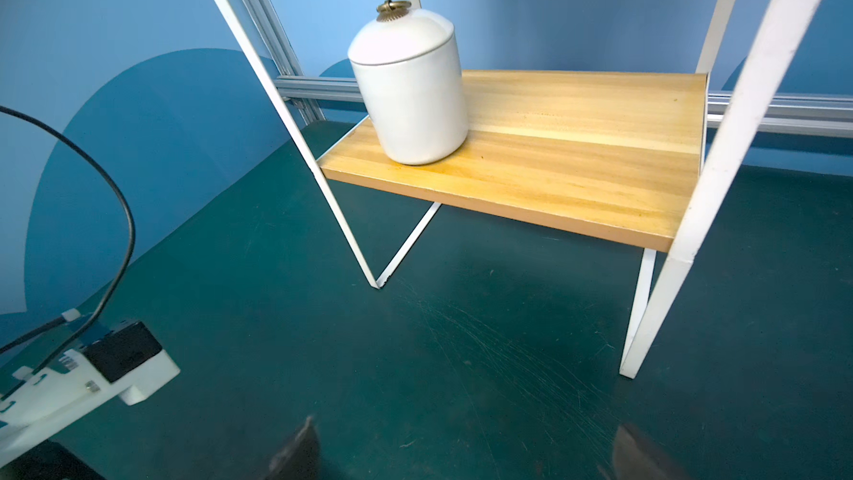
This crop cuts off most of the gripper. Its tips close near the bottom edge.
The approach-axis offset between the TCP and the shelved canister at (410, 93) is 7 in.
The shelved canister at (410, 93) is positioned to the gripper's left.
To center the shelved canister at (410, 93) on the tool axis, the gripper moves 1 in left and 3 in up.
